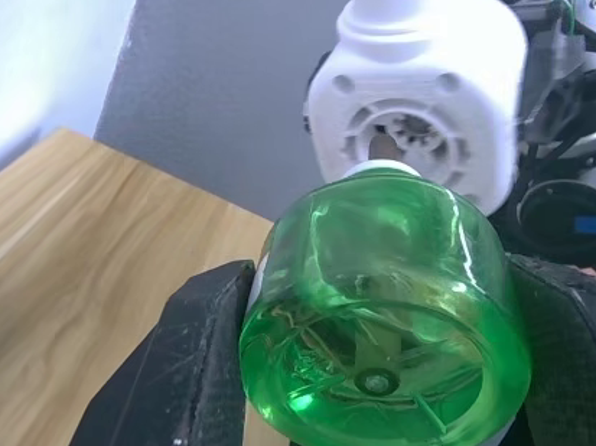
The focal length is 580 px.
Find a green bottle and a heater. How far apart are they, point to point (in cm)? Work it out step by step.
Green bottle: at (378, 315), depth ≈ 8.0 cm
Heater: at (427, 100), depth ≈ 12.7 cm
Offset across the image ≈ 4.3 cm
Depth offset = 12.7 - 8.0 = 4.7 cm
Distance = sqrt(offset across the image^2 + depth offset^2) = sqrt(4.3^2 + 4.7^2) = 6.4 cm
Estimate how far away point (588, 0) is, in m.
0.269
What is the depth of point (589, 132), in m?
0.308
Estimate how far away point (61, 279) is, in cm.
42.7
